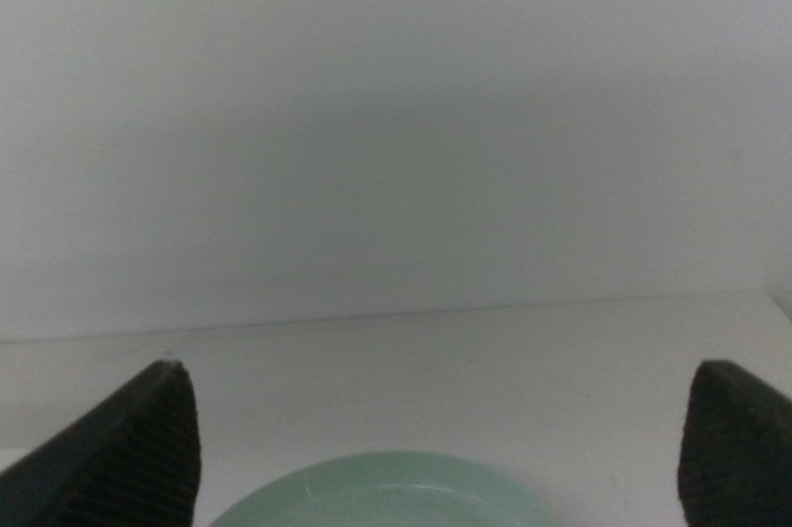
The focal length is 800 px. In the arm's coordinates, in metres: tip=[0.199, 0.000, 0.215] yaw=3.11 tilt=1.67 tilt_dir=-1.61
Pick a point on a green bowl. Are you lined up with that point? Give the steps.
Green bowl: pixel (382, 494)
Spot straight below the gripper: below the image
Error right in the image ≈ -0.041 m
Error up in the image ≈ 0.280 m
Image right, in the arm's axes = (cos(yaw), sin(yaw)) = (cos(3.11), sin(3.11)) = (-1.000, 0.032)
Image up, in the arm's axes = (-sin(yaw), cos(yaw)) = (-0.032, -1.000)
Move = error right × image right + error up × image up = -0.041 × (-1.000, 0.032) + 0.280 × (-0.032, -1.000) = (0.032, -0.281) m
Goal = tip + move = (0.199, 0.000) + (0.032, -0.281) = (0.231, -0.281) m
Length of the move = √(0.032² + (-0.281)²) = 0.283 m
Lined up (within 0.02 m)? 0.283 ≥ 0.02, so no
